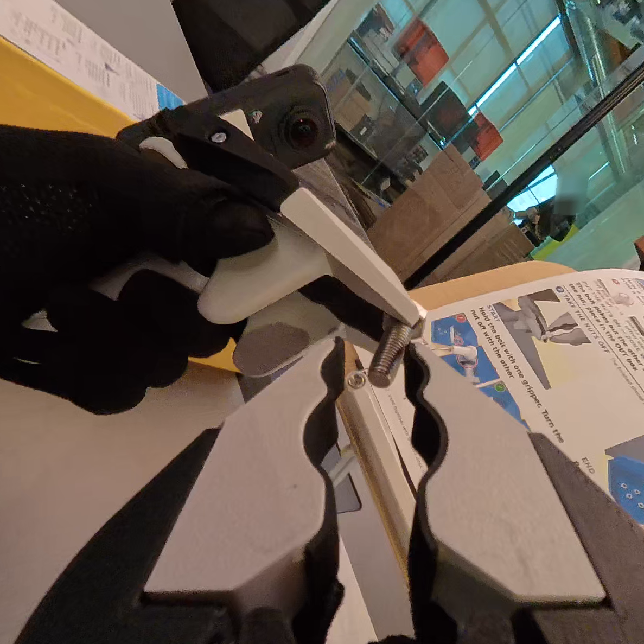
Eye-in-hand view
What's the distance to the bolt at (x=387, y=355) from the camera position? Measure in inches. About 6.0 in
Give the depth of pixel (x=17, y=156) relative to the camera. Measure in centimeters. About 17.3 cm
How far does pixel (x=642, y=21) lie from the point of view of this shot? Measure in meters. About 4.052 m
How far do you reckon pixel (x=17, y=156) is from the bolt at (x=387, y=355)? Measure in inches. About 5.6 in
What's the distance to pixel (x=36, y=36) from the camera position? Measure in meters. About 0.732 m
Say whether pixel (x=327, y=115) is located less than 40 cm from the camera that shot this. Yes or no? Yes
